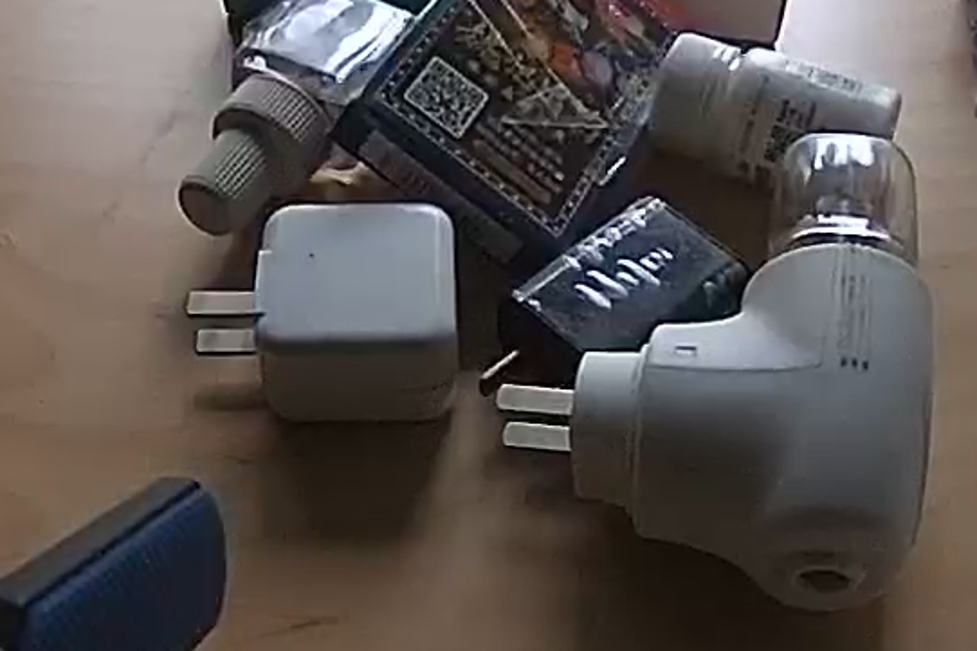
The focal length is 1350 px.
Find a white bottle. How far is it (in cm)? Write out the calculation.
Pixel: (772, 100)
Endpoints: (749, 185), (790, 58)
Span in the image = √((790 − 749)² + (185 − 58)²) = 133 px
Actual span ≈ 3.1 cm
Distance = focal length × actual span / span in the image = 1350 × 3.1 / 133 = 31.5 cm
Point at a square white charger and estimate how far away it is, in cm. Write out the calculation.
Pixel: (363, 311)
Endpoints: (323, 204), (323, 422)
Span in the image = 422 − 204 = 218 px
Actual span ≈ 4.5 cm
Distance = focal length × actual span / span in the image = 1350 × 4.5 / 218 = 27.9 cm
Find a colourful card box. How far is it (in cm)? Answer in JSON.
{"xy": [525, 82], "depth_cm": 30.4}
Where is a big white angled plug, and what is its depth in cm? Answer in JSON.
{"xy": [772, 415], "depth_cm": 22.6}
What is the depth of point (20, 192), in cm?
30.5
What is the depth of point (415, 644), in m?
0.238
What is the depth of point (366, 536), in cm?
25.2
